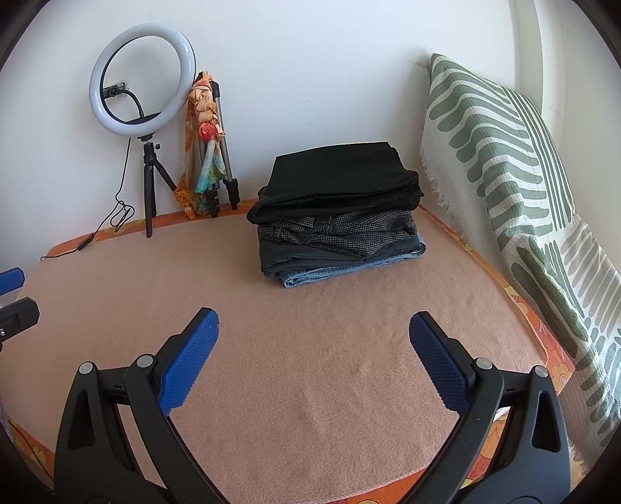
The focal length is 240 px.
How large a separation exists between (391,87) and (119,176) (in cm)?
73.8

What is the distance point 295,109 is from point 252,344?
49.1 cm

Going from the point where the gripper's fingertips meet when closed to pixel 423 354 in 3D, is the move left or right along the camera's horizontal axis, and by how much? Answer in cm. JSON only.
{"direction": "right", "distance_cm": 4.8}

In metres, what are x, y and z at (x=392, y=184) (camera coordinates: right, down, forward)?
(0.107, -0.080, 0.296)

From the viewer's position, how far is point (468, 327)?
0.258 metres

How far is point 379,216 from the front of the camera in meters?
0.319

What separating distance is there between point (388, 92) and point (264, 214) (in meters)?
0.487

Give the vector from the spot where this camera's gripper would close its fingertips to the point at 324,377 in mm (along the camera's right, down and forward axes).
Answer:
(12, 102, 94)

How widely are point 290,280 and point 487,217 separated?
1.472ft

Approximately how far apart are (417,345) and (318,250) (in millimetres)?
229

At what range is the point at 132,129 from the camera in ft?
1.143

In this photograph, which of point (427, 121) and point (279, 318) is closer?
point (279, 318)

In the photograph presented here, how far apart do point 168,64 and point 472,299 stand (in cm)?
74.3

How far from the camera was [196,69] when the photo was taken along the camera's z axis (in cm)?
37.5

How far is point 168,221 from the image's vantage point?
51.3 cm

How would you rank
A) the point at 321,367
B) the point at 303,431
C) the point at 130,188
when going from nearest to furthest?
1. the point at 303,431
2. the point at 321,367
3. the point at 130,188

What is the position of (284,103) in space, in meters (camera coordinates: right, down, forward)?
(-0.062, -0.324, 0.477)

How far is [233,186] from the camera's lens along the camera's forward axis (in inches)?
20.24

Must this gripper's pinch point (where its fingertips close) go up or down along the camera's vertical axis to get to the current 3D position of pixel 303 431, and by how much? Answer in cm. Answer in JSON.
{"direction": "down", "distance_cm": 13.7}

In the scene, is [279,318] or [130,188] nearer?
[279,318]

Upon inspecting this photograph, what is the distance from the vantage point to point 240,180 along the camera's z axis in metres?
0.557

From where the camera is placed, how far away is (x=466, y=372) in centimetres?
5.8

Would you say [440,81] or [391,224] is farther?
[440,81]

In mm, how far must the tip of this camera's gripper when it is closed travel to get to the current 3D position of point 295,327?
163

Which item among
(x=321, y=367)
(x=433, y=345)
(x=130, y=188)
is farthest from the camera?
(x=130, y=188)

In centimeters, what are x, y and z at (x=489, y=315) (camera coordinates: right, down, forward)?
(26.1, 10.3, 26.9)

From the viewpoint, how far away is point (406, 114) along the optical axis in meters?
0.545
